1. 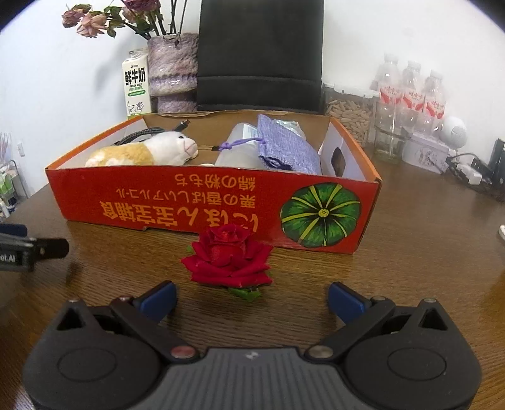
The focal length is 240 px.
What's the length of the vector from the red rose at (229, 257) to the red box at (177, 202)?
68 mm
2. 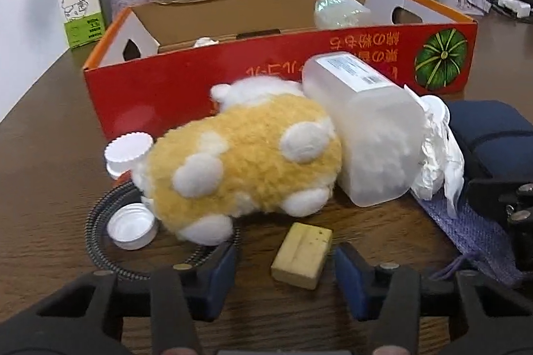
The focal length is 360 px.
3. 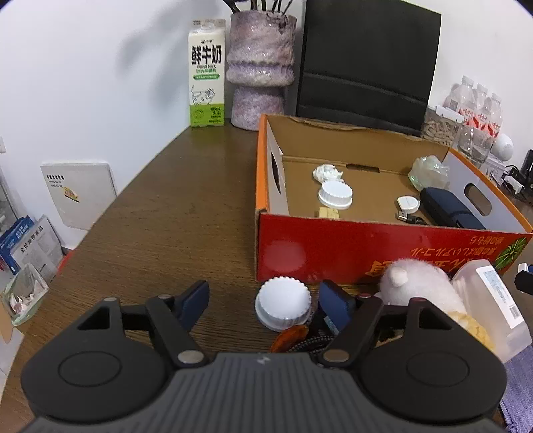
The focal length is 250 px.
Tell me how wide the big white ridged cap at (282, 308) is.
41 mm
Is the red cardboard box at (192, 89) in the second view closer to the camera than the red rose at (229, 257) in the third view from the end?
no
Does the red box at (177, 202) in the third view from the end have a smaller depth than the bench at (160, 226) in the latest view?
yes
